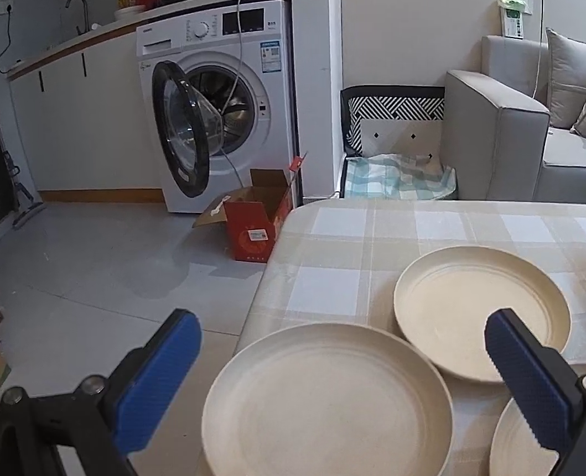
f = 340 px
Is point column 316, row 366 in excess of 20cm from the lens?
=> yes
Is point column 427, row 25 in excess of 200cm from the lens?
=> no
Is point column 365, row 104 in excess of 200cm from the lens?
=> no
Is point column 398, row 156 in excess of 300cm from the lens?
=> no
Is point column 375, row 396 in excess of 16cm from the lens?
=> yes
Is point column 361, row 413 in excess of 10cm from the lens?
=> yes
